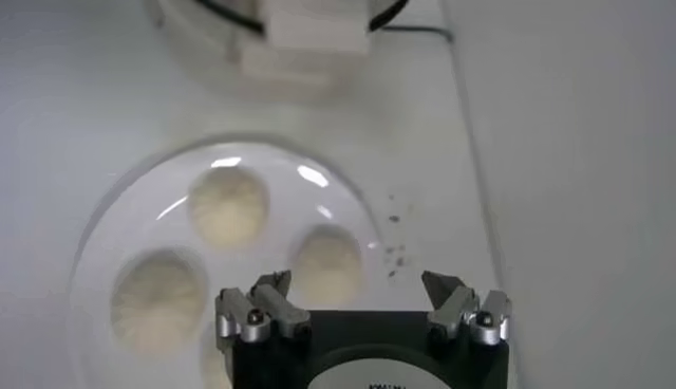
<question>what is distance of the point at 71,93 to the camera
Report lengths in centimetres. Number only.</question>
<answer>35.6</answer>
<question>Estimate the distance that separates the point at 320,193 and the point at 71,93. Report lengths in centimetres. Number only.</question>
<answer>28.0</answer>
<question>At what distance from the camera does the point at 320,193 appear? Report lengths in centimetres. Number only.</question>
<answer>39.8</answer>
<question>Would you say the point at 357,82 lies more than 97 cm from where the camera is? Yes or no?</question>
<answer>no</answer>
